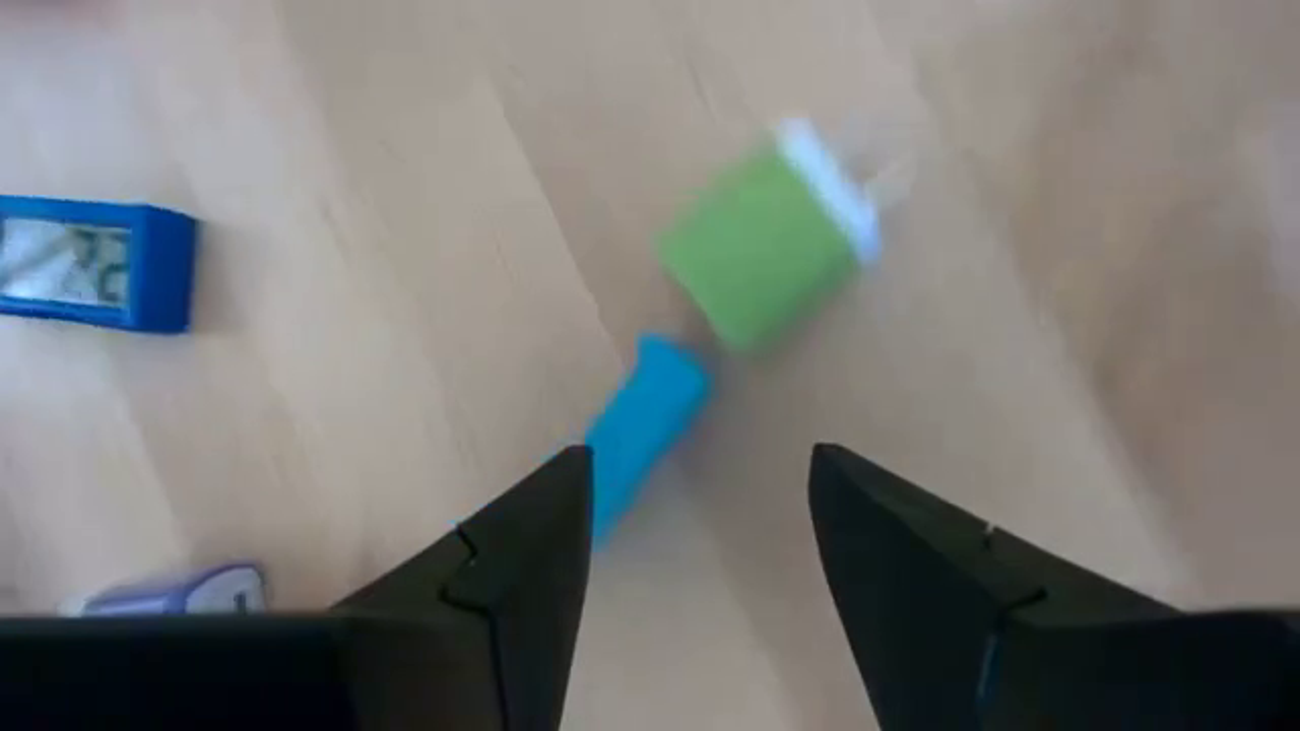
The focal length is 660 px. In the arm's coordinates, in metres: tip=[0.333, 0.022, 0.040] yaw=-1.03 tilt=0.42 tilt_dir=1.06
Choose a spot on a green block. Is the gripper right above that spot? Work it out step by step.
Green block: at (762, 248)
Spot straight below the gripper: (740, 439)
Offset right in the image ~ 0.006 m
Offset up in the image ~ 0.042 m
Image right, in the arm's axes = (cos(yaw), sin(yaw)) = (cos(-1.03), sin(-1.03)) = (0.515, -0.857)
Image up, in the arm's axes = (-sin(yaw), cos(yaw)) = (0.857, 0.515)
Move = offset right * image right + offset up * image up = 0.006 * (0.515, -0.857) + 0.042 * (0.857, 0.515) = (0.039, 0.016) m
Target = tip + move = (0.333, 0.022) + (0.039, 0.016) = (0.372, 0.038) m
Length of the move = sqrt(0.039**2 + 0.016**2) = 0.042 m
Lined up (within 0.02 m)? 0.042 >= 0.02, so no
